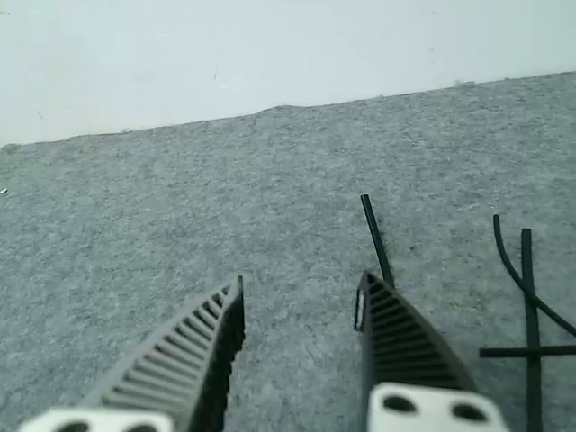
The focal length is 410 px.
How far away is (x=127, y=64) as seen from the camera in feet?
1.462

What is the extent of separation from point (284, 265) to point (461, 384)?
0.659 ft

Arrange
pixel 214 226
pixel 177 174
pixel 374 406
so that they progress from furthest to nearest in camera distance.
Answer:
pixel 177 174
pixel 214 226
pixel 374 406

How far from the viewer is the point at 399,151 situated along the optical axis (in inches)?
13.99

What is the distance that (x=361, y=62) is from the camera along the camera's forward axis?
0.418 metres

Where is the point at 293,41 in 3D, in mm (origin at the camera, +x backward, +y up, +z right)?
(-412, 178, 7)

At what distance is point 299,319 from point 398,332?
15.0cm

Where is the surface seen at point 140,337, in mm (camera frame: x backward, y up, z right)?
(-258, -76, -92)

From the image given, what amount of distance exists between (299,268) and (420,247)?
81 millimetres

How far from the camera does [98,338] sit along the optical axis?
26.4 centimetres

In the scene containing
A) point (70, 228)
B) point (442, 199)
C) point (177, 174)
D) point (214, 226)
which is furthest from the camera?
point (177, 174)

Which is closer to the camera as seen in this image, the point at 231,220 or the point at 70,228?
the point at 231,220

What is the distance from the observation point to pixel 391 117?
40.2cm

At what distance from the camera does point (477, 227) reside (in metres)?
0.272

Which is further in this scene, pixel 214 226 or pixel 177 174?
pixel 177 174

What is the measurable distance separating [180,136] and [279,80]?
127mm

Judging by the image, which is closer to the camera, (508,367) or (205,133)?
(508,367)

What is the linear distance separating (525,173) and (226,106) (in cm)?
31.1

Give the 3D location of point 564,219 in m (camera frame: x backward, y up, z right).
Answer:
(-0.263, -0.001, 0.180)

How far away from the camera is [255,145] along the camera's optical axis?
0.410 m

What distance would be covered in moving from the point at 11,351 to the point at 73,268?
0.073m

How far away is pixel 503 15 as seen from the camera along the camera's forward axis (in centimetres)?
37.7

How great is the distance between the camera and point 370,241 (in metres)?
0.280
